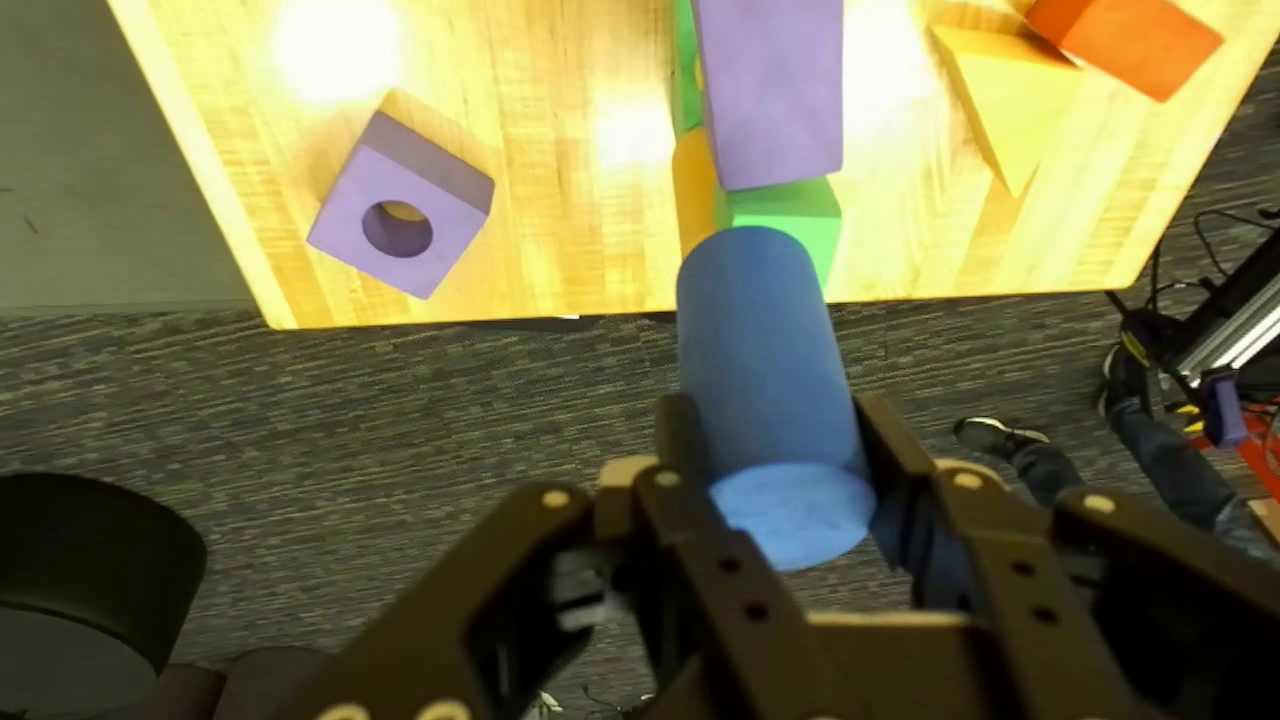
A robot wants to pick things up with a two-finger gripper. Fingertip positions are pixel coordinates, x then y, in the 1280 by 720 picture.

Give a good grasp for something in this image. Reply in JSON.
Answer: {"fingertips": [[349, 125], [500, 200]]}

